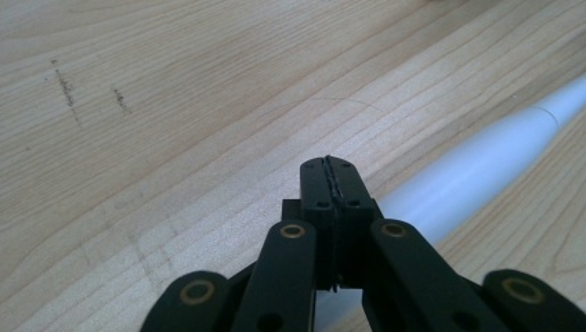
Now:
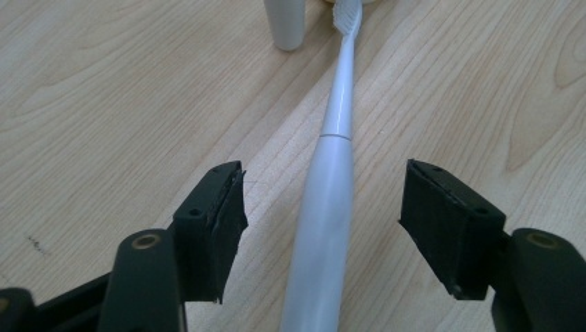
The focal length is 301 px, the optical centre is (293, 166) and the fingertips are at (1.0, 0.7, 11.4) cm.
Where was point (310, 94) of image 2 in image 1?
[443, 41]
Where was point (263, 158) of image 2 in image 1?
[381, 85]
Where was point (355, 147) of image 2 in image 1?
[484, 103]
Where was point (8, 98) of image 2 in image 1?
out of view
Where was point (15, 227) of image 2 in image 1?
[106, 76]
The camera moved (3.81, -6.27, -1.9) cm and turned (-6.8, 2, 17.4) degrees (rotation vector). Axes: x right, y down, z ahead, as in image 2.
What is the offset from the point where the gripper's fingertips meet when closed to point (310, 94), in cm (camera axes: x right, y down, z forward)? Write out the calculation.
In image 1: (443, 41)
Lens distortion: small
Without the rotation = (443, 41) rotated by (6.8, -2, -17.4) degrees = (388, -41)
Disparity in y = -41 - 94 = -135 px
Pixels from centre = -41 - 166 = -207 px
Depth = (focal length · move down - pixels from centre · move ahead) / disparity = (301 · (-6.27) - (-207) · (-1.9)) / (-135) = (-1887.27 - 393.3) / (-135) = -2280.57 / (-135) = 16.9 cm
Right of the camera = (x - centre x) · depth / focal length = (310 - 293) · 16.9 / 301 = 1.0 cm
Down from the camera = (y - centre y) · depth / focal length = (94 - 166) · 16.9 / 301 = -4.0 cm
Offset = (right, down, depth) - fingertips = (1.0, -4.0, 16.9) - (1.0, 0.7, 11.4) = (0.0, -4.7, 5.5) cm
Would closing now pinch that exact spot? no
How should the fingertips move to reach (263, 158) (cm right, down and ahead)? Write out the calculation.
In image 1: (381, 85)
Lens distortion: small
Without the rotation = (381, 85) rotated by (6.8, -2, -17.4) degrees = (339, 24)
Disparity in y = 24 - 158 = -134 px
Pixels from centre = 24 - 166 = -142 px
Depth = (focal length · move down - pixels from centre · move ahead) / disparity = (301 · (-6.27) - (-142) · (-1.9)) / (-134) = (-1887.27 - 269.8) / (-134) = -2157.07 / (-134) = 16.1 cm
Right of the camera = (x - centre x) · depth / focal length = (263 - 293) · 16.1 / 301 = -1.6 cm
Down from the camera = (y - centre y) · depth / focal length = (158 - 166) · 16.1 / 301 = -0.4 cm
Offset = (right, down, depth) - fingertips = (-1.6, -0.4, 16.1) - (1.0, 0.7, 11.4) = (-2.6, -1.1, 4.7) cm
Would closing now pinch that exact spot? no
